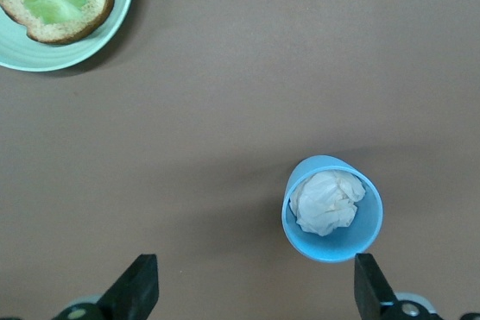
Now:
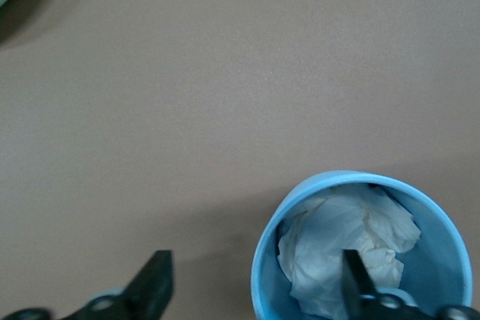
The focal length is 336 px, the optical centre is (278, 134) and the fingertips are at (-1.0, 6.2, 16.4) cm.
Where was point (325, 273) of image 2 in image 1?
[314, 212]
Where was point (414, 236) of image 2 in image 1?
[362, 193]
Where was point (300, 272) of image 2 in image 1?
[301, 211]
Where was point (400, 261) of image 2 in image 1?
[355, 206]
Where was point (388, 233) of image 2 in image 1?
[350, 191]
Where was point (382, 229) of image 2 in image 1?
[346, 188]
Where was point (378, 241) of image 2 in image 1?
[344, 195]
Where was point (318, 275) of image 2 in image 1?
[311, 213]
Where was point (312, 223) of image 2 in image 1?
[309, 185]
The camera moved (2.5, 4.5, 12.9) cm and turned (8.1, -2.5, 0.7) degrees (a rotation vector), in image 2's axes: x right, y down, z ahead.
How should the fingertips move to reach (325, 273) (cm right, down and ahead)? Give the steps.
In image 1: (314, 212)
Lens distortion: small
Without the rotation = (314, 212) rotated by (-8.1, 2.5, -0.7) degrees = (332, 264)
Disparity in y = 264 − 273 = -9 px, too small to triangulate
Depth by eye ≈ 16.1 cm
Right of the camera = (x − centre x) × depth ÷ focal length = (325 − 278) × 16.1 ÷ 336 = 2.3 cm
Down from the camera = (y − centre y) × depth ÷ focal length = (273 − 134) × 16.1 ÷ 336 = 6.7 cm
From the fingertips = (right, down, depth) − fingertips = (2.3, 6.7, 16.1) − (-1.0, 6.2, 16.4) = (3.3, 0.5, -0.3) cm
Is that point where the fingertips would close? maybe
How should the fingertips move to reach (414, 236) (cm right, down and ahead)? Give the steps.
In image 1: (362, 193)
Lens distortion: small
Without the rotation = (362, 193) rotated by (-8.1, 2.5, -0.7) degrees = (382, 243)
Disparity in x = 382 − 414 = -32 px
Pixels from centre = 382 − 278 = 104 px
Depth = (focal length × move right − pixels from centre × move ahead) ÷ disparity = (336 × 2.5 − 104 × 12.9) ÷ (-32) = (840 − 1341.6) ÷ (-32) = -501.6 ÷ (-32) = 15.7 cm
Right of the camera = (x − centre x) × depth ÷ focal length = (414 − 278) × 15.7 ÷ 336 = 6.4 cm
Down from the camera = (y − centre y) × depth ÷ focal length = (236 − 134) × 15.7 ÷ 336 = 4.8 cm
From the fingertips = (right, down, depth) − fingertips = (6.4, 4.8, 15.7) − (-1.0, 6.2, 16.4) = (7.4, -1.4, -0.7) cm
Is that point where the fingertips would close? no
